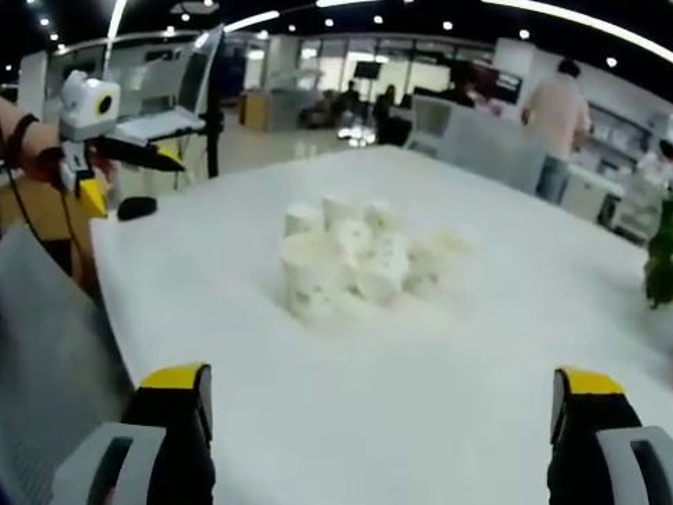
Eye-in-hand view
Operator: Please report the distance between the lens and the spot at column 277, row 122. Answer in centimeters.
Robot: Its depth is about 492.7 centimeters.
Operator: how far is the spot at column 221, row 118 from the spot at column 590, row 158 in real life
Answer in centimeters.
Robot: Just about 498.6 centimeters.
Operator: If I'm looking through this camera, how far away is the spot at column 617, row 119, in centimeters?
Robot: Somewhere near 257.5 centimeters.
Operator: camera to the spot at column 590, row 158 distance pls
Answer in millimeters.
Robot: That's 3118 millimeters.
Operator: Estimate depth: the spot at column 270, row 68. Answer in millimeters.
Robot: It's about 5048 millimeters away.
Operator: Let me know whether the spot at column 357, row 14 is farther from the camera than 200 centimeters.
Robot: Yes.
